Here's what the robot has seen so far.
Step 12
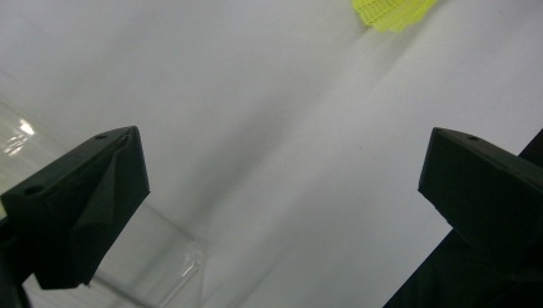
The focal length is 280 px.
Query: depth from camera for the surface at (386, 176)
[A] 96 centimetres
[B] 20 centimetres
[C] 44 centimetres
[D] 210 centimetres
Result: [B] 20 centimetres
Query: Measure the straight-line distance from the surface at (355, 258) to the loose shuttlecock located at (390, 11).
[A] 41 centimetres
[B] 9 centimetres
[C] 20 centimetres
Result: [C] 20 centimetres
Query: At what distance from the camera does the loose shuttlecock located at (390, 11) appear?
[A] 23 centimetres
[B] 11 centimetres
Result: [A] 23 centimetres
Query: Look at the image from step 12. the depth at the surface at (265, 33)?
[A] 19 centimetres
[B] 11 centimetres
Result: [A] 19 centimetres
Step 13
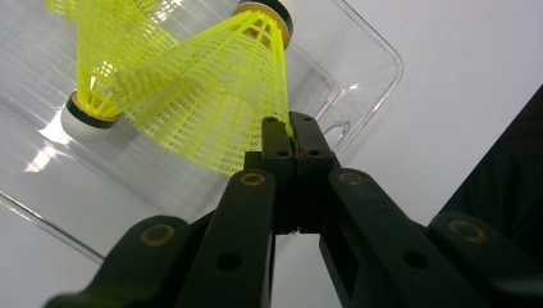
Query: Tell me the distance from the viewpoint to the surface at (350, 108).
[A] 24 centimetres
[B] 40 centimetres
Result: [A] 24 centimetres
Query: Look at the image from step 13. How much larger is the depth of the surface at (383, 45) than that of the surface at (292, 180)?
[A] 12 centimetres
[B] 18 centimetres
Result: [B] 18 centimetres
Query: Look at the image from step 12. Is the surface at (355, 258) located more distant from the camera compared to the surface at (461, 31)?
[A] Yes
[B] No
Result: [B] No
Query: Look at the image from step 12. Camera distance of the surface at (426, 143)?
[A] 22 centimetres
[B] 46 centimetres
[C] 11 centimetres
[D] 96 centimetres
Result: [A] 22 centimetres
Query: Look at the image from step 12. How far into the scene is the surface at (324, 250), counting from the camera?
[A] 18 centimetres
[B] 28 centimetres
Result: [A] 18 centimetres
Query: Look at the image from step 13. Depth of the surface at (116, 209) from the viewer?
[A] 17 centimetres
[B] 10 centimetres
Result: [A] 17 centimetres
